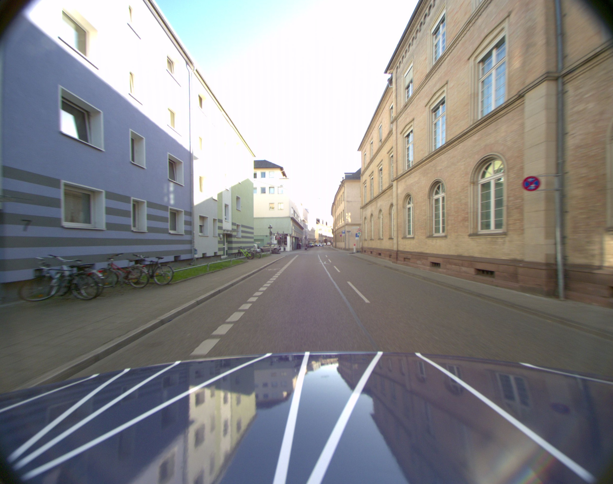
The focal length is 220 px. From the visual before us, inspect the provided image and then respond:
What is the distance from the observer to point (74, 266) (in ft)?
21.6

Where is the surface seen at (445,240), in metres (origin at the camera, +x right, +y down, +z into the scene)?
(6.35, -0.18, 9.92)

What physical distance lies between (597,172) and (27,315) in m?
13.5

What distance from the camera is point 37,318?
15.1ft

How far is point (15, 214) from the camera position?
5.32 m

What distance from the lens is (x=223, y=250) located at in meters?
17.4

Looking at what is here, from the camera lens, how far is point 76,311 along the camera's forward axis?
5064mm

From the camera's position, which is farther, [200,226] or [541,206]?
[200,226]

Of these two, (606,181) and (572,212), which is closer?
(606,181)

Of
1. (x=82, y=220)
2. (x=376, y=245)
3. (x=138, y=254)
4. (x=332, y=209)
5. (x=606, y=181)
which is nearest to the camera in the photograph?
(x=606, y=181)

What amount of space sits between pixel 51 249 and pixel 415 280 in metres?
13.0

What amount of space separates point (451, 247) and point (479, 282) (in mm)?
2087

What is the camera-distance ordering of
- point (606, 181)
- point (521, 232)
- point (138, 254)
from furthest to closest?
point (138, 254) > point (521, 232) > point (606, 181)

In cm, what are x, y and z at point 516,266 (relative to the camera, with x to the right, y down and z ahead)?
(647, 68, 667)

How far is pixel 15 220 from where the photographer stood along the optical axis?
5344 millimetres

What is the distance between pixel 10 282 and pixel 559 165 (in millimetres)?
14102

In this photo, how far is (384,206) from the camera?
18756 mm

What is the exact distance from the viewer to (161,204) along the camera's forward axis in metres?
10.4

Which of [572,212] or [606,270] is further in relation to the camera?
[572,212]

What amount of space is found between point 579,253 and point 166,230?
48.8ft

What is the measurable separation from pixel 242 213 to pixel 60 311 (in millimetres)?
17531

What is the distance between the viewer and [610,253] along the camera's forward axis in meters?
4.83

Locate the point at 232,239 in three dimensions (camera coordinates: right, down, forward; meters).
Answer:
(-6.80, -0.39, 19.53)
